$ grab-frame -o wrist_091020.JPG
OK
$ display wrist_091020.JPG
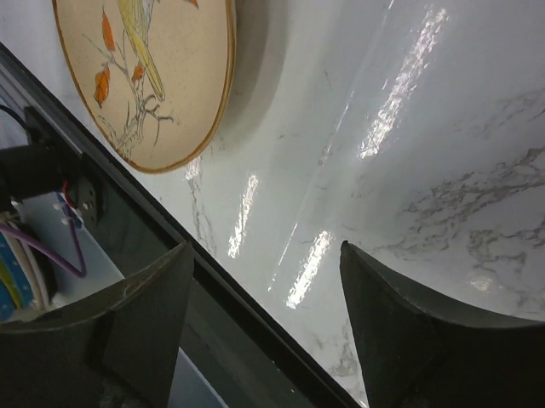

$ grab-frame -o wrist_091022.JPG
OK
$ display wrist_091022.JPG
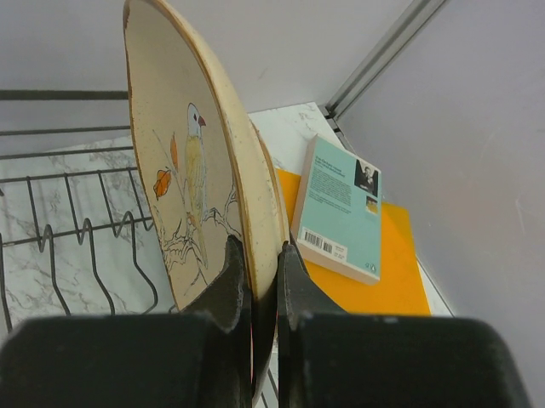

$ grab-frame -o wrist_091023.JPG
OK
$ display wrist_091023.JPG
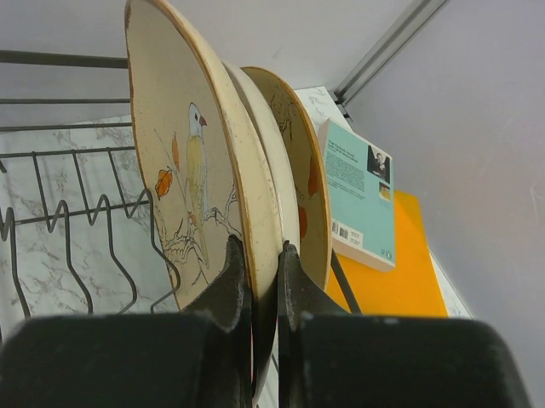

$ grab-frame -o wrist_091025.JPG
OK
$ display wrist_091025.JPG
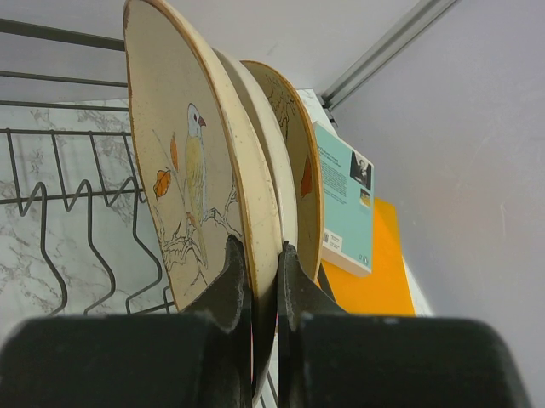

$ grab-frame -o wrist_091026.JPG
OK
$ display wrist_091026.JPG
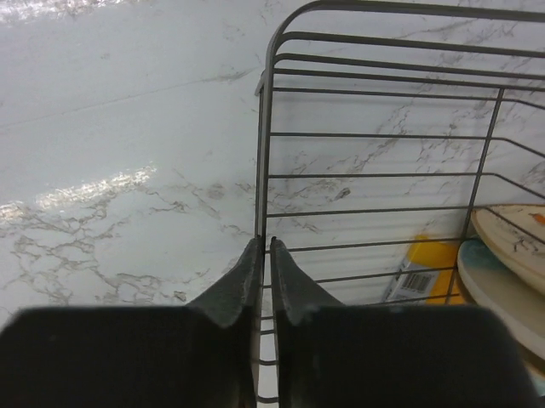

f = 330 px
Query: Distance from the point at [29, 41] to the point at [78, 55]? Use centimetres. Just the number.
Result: 2.7
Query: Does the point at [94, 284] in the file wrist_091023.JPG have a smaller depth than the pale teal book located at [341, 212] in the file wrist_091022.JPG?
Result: Yes.
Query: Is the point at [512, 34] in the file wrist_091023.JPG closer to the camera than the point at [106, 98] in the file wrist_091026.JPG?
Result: No.
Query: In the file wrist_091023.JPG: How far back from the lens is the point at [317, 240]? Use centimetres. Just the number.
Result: 17.9
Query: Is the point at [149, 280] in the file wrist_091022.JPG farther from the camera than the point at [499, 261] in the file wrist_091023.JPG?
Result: No.
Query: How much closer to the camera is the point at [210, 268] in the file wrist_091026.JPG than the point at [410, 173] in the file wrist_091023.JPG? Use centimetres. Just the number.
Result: 29.1
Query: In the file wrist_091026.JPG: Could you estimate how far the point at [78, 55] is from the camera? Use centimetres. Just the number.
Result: 21.1
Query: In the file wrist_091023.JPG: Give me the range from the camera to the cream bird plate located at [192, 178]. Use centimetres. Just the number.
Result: 18.1
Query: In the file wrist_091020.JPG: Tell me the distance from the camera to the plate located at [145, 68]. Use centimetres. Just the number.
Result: 22.7
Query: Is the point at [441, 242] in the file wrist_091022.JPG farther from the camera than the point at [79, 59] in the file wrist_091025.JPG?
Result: Yes.
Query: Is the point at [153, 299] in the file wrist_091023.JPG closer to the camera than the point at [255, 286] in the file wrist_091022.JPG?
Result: No.
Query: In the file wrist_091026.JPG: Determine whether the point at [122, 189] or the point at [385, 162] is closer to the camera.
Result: point at [122, 189]
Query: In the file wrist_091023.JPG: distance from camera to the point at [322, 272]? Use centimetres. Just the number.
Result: 17.7
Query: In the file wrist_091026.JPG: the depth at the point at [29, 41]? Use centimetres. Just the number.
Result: 20.3
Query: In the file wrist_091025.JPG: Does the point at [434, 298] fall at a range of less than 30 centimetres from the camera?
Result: No.
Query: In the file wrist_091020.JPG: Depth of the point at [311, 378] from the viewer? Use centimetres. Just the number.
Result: 23.3
